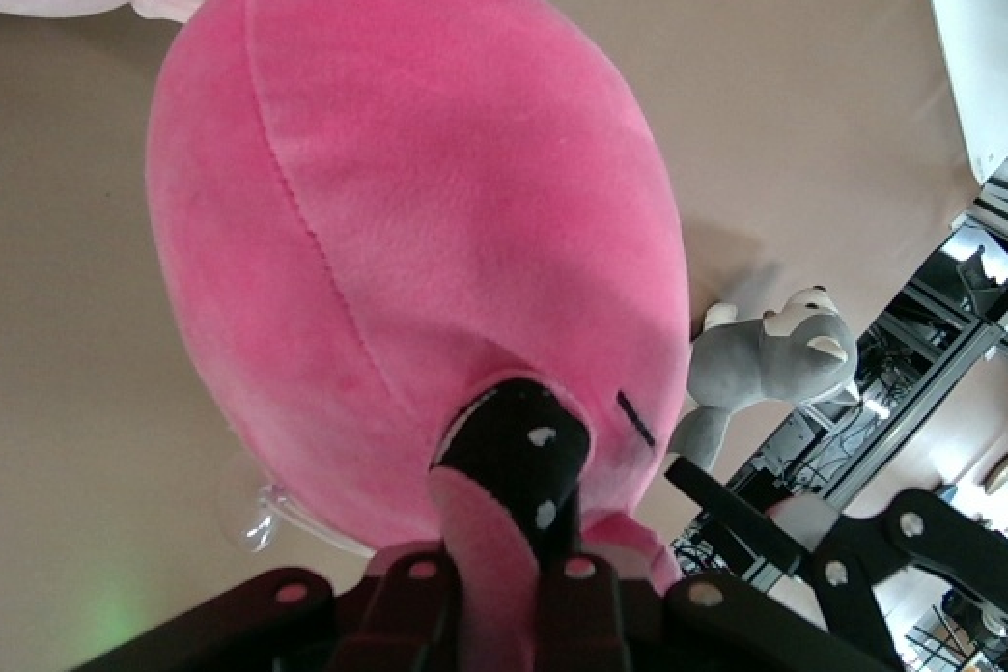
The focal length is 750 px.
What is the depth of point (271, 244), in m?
0.149
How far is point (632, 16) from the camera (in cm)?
57.0
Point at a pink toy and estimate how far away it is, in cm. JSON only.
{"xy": [416, 223], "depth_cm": 15.1}
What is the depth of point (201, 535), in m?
0.599
